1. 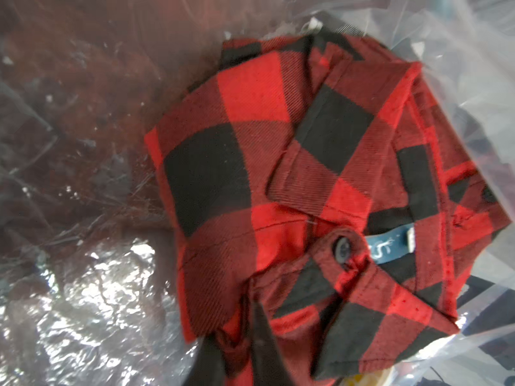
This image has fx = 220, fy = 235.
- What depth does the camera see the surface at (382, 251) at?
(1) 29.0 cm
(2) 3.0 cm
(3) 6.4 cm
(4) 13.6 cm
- 4
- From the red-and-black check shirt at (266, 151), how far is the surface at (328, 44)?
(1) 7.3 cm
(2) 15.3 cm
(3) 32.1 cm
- 1
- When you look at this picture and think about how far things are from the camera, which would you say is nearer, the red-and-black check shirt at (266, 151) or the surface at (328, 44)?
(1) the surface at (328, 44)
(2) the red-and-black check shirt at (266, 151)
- 2
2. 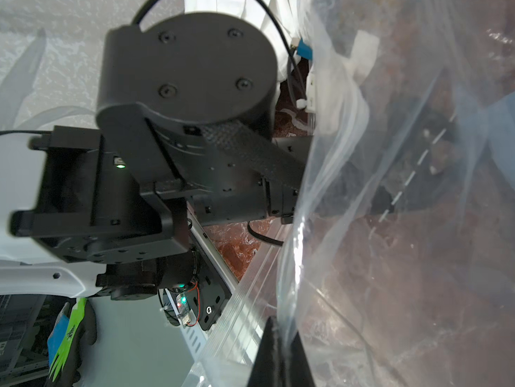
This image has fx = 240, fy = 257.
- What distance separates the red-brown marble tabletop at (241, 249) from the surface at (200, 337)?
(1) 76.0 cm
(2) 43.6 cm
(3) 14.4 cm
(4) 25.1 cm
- 3
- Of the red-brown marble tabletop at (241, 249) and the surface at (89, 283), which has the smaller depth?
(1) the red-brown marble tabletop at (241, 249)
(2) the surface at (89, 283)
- 2
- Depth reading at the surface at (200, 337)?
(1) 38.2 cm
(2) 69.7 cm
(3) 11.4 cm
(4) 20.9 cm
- 1
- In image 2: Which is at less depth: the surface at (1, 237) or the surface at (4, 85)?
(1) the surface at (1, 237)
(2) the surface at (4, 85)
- 1
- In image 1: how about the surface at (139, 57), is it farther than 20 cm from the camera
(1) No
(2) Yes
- 1
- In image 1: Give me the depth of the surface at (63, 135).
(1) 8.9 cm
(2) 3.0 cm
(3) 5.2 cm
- 1
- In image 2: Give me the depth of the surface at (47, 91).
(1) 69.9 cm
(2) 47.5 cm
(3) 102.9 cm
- 2
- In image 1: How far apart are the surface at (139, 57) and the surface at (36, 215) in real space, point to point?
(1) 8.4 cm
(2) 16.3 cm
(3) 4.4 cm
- 1
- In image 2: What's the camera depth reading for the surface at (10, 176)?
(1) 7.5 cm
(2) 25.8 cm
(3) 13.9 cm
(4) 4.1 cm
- 3
